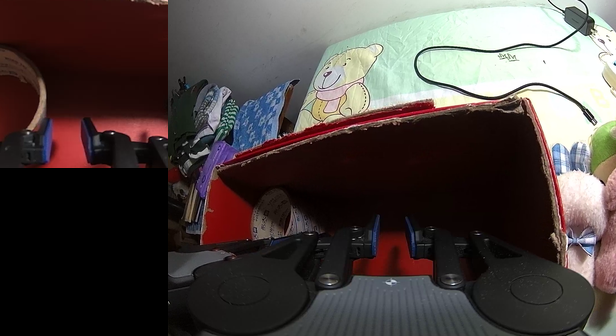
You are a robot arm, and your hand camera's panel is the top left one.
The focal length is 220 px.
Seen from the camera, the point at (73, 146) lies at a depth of 7.8 inches.
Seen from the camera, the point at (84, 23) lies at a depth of 4.8 inches.
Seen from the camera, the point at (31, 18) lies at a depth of 4.6 inches.
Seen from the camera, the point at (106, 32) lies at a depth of 5.2 inches.
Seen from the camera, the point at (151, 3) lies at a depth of 4.0 inches.
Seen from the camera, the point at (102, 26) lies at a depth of 4.9 inches.
